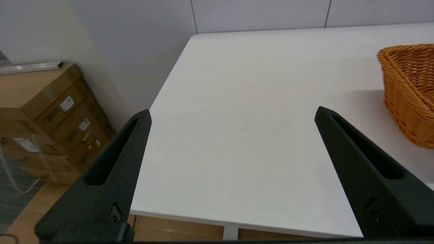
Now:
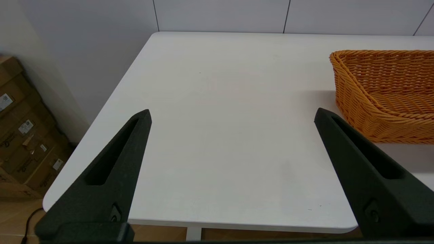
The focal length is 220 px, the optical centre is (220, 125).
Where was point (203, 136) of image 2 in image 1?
[241, 138]
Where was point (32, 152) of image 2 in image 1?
[89, 147]
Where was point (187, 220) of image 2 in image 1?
[226, 220]
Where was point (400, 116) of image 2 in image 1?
out of view
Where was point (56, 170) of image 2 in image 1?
hidden
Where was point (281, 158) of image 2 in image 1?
[320, 163]
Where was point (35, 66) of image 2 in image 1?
[91, 71]
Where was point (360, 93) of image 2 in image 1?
[413, 95]
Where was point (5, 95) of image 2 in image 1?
[69, 97]
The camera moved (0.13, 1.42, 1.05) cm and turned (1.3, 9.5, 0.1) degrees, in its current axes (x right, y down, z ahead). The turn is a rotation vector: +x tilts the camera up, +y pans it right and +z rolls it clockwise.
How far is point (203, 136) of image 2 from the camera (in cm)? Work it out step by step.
Same point in image 1: (241, 138)
Lens distortion: small
With the camera's turn undone = (241, 138) rotated by (-1.3, -9.5, -0.1) degrees = (204, 143)
Parallax in y = 143 - 136 = 7 px, too small to triangulate
Depth by eye: about 37.3 cm
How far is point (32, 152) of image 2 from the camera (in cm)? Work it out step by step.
Same point in image 1: (89, 147)
Lens distortion: small
With the camera's turn undone = (89, 147) rotated by (-1.3, -9.5, -0.1) degrees = (33, 155)
Parallax in y = 155 - 152 = 3 px, too small to triangulate
Depth by eye: about 96.4 cm
